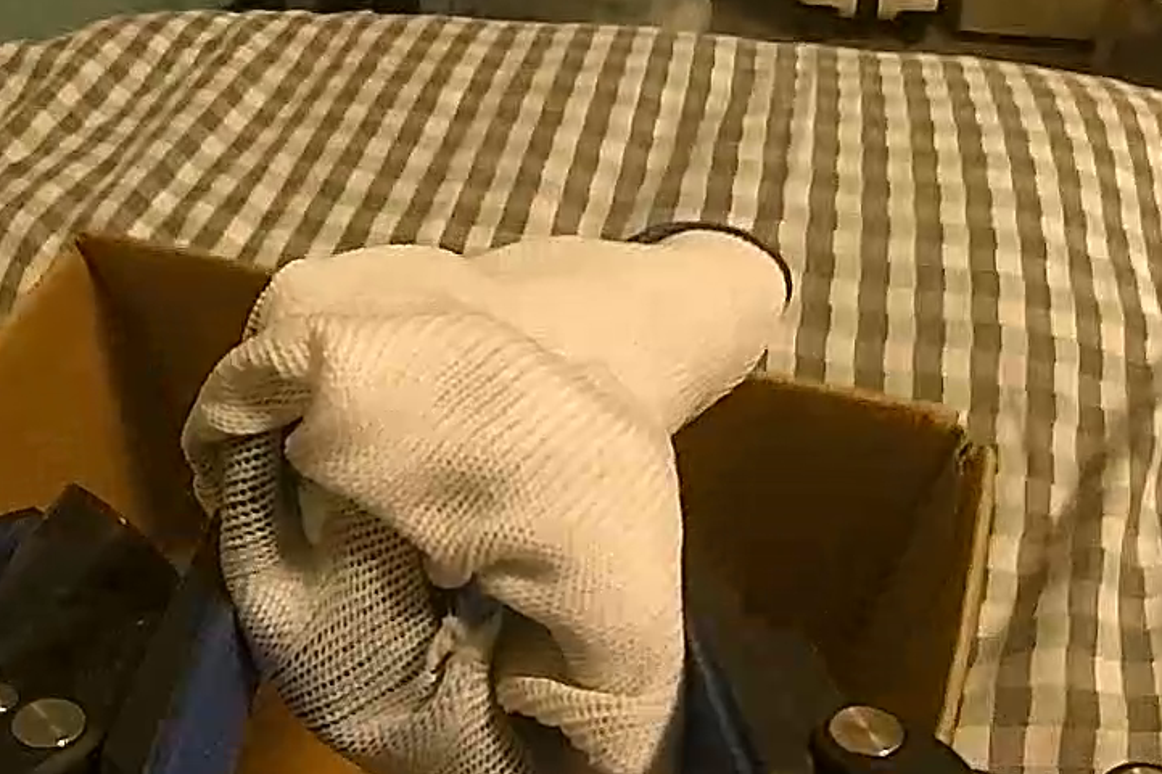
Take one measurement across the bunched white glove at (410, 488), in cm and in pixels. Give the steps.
Real span: about 5.5 cm
Endpoints: (183, 439), (683, 547)
Span in the image = sqrt((683 - 183)^2 + (547 - 439)^2) = 512 px
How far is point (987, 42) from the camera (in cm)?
159.1
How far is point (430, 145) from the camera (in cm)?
38.7
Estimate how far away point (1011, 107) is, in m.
0.34
